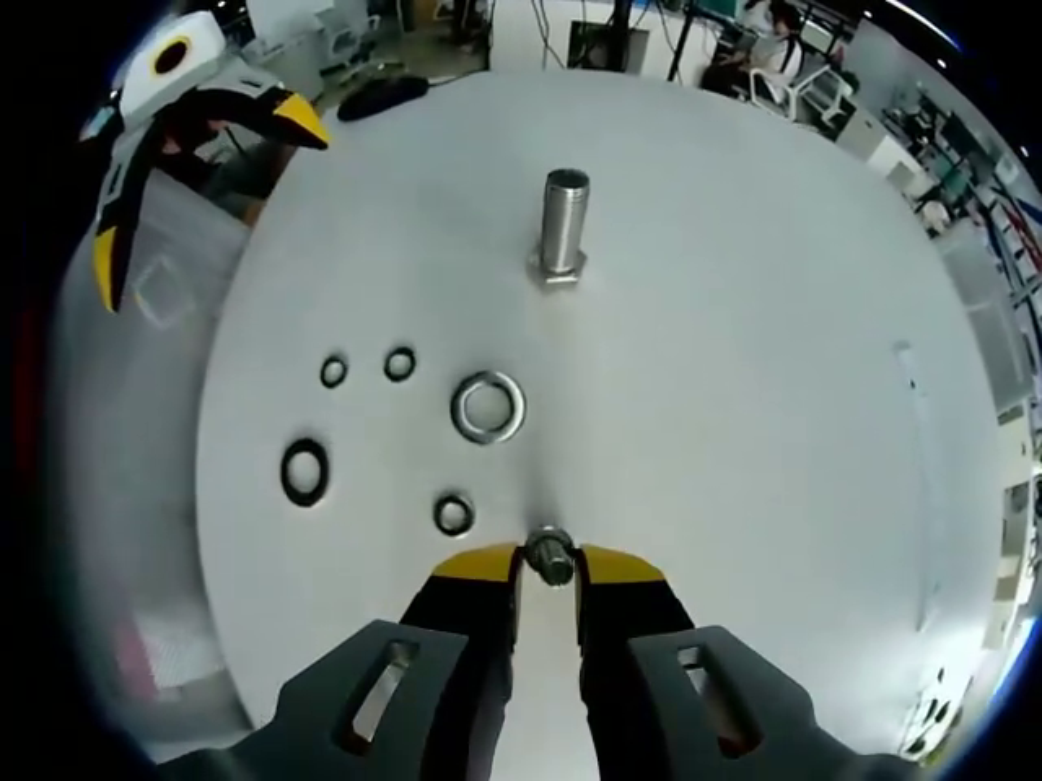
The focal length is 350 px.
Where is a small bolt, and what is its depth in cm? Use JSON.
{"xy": [552, 555], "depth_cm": 11.4}
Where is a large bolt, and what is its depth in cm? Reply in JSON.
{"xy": [565, 225], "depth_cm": 14.1}
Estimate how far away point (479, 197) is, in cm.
20.5
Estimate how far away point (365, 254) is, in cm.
19.0
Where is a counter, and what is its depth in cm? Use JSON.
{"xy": [731, 326], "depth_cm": 17.7}
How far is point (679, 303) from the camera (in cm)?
18.1
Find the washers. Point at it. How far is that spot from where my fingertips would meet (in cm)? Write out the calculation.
Where the fingertips would meet: pixel (543, 555), depth ≈ 12.5 cm
Washers: pixel (485, 405), depth ≈ 16.0 cm
Forward = object depth − fingertip depth = 16.0 − 12.5 = 3.5 cm
Right of the fingertips ≈ -2.6 cm
Down from the fingertips ≈ -5.8 cm
Straight-line distance = √(forward² + right² + down²) = √(3.5² + (-2.6)² + (-5.8)²) = 7.3 cm
